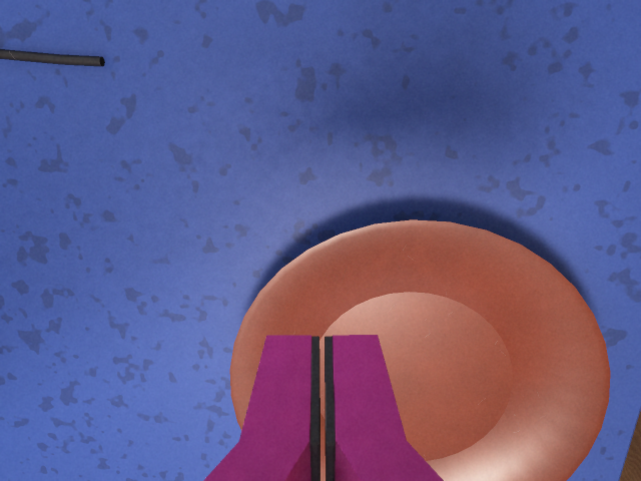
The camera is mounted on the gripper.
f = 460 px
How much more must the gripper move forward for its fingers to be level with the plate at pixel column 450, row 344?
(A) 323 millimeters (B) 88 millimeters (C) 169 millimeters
B
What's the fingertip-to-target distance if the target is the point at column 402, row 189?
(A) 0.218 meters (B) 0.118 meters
B
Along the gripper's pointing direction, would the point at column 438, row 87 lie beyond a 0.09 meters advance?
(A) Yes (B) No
A
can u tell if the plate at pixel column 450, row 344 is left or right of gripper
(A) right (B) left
A
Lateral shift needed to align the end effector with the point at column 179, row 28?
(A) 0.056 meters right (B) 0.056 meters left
B
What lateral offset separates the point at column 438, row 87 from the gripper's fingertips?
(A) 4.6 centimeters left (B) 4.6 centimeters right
B
